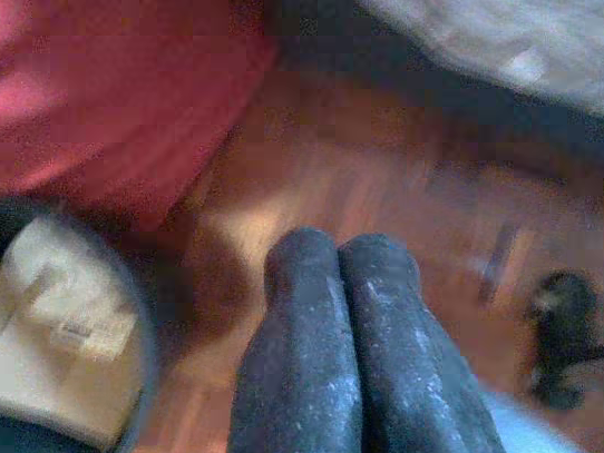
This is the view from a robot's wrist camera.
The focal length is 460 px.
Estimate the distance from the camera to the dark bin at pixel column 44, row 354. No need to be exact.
Somewhere near 0.52 m.
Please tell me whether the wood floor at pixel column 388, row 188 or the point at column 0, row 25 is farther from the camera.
the wood floor at pixel column 388, row 188
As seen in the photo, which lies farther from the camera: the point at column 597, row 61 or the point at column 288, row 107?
The point at column 288, row 107, I'd say.
